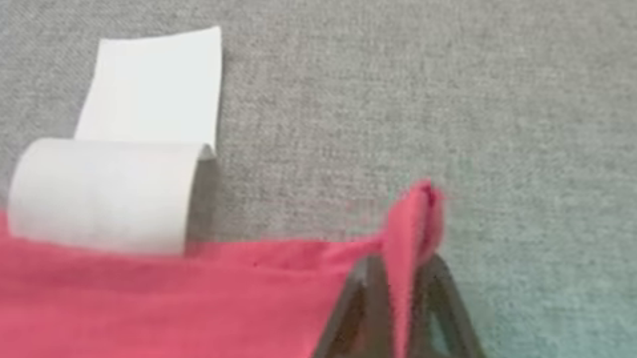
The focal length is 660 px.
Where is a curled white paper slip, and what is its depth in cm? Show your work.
Location: (101, 192)
Edges: (10, 193), (189, 199)
Size in pixels = √((189 − 10)² + (199 − 193)²) = 179 px
Real size ≈ 2.9 cm
Distance = focal length × real size / size in pixels = 660 × 2.9 / 179 = 10.7 cm
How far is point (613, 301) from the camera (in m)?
0.10
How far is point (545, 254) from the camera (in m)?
0.11
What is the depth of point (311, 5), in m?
0.15
